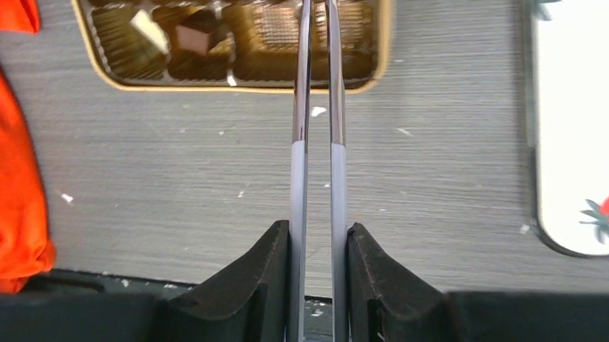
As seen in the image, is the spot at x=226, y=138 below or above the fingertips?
Above.
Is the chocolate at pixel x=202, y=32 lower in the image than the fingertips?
No.
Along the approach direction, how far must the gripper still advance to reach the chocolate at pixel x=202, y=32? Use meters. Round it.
About 0.13 metres.
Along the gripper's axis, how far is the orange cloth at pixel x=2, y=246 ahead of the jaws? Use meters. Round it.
About 0.11 metres.
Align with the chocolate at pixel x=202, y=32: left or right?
Left.
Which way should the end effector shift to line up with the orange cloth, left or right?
Left.
